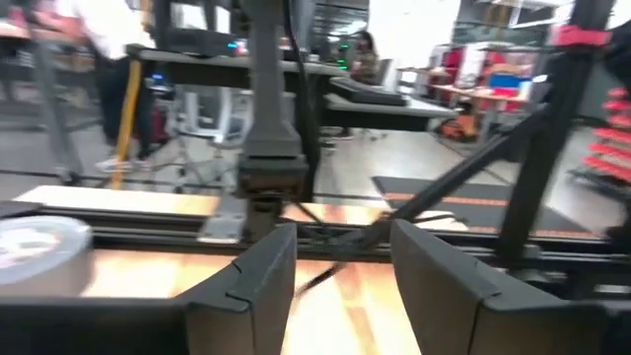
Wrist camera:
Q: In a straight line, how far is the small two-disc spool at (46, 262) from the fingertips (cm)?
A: 34.3 cm.
